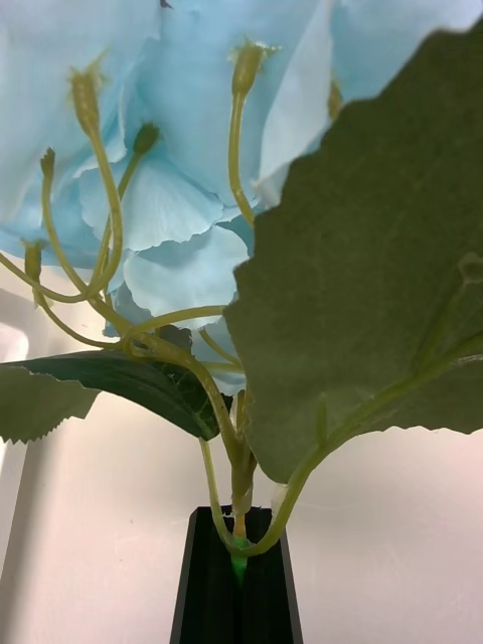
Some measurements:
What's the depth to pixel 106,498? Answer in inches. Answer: It's roughly 10.3 in from the lens.
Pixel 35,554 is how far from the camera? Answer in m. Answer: Somewhere near 0.252 m.
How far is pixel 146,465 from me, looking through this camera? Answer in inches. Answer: 10.5 in or so.
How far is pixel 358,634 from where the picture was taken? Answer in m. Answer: I'd estimate 0.258 m.
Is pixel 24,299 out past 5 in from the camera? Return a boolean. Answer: True
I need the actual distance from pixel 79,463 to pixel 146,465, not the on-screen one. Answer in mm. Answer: Approximately 44 mm.
